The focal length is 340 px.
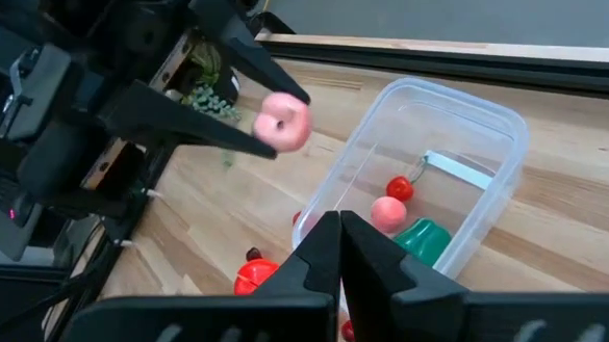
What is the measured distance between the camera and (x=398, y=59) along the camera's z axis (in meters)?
0.375

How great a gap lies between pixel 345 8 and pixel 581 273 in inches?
73.87

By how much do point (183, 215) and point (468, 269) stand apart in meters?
0.447

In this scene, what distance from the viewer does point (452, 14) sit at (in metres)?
1.387

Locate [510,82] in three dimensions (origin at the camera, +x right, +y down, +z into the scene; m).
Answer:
(0.187, -0.080, 0.299)

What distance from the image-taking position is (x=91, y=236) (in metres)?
0.775

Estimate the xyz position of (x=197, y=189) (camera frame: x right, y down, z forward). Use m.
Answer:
(-0.179, 0.031, 0.568)

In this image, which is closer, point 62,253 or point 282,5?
point 282,5

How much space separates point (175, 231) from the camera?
0.569m

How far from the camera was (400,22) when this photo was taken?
155.4 cm

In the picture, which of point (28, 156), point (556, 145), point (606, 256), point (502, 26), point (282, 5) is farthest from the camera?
point (282, 5)

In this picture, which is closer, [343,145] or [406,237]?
[406,237]

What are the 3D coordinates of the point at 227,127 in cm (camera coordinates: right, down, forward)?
(-4.0, -2.3, 17.5)

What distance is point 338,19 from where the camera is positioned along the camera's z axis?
1.839 m

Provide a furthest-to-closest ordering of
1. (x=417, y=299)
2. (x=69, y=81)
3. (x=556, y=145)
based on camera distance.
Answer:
(x=69, y=81), (x=556, y=145), (x=417, y=299)

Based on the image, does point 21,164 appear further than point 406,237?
No

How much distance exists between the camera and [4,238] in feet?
3.239

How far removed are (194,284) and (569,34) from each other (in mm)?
1336

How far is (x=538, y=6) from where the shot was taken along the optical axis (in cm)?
117.0

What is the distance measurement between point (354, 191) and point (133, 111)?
25.3 cm

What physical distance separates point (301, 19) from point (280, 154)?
72.68 inches

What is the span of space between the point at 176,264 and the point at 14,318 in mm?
319

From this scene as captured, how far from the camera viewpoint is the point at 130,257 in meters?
0.635
